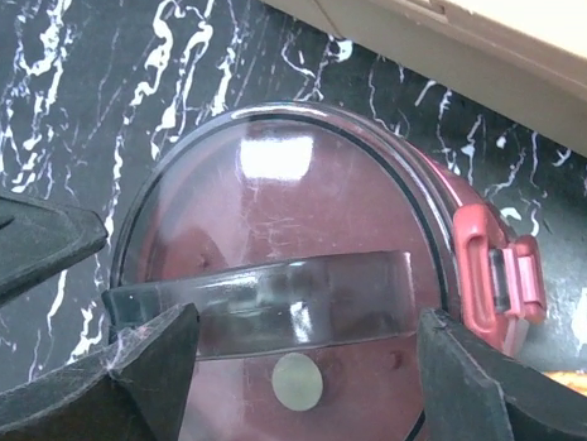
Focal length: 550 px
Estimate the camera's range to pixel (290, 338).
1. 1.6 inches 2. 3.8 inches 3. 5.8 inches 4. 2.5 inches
3. 5.8 inches
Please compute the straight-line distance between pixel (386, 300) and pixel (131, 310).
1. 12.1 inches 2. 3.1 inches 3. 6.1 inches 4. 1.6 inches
2. 3.1 inches
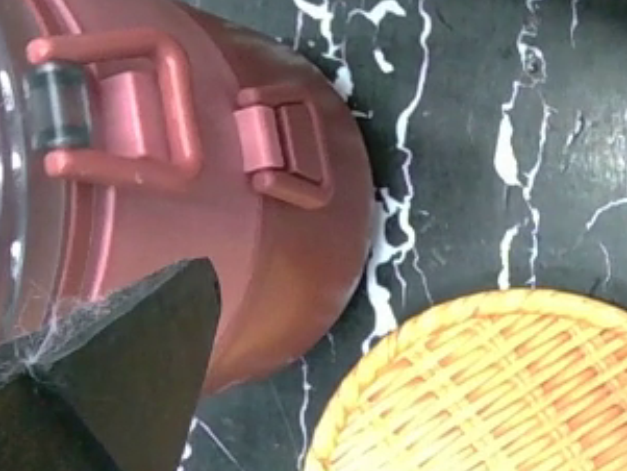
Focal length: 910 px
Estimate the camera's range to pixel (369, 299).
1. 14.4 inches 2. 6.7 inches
1. 14.4 inches
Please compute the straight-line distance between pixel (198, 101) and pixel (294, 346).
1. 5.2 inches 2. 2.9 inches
1. 5.2 inches
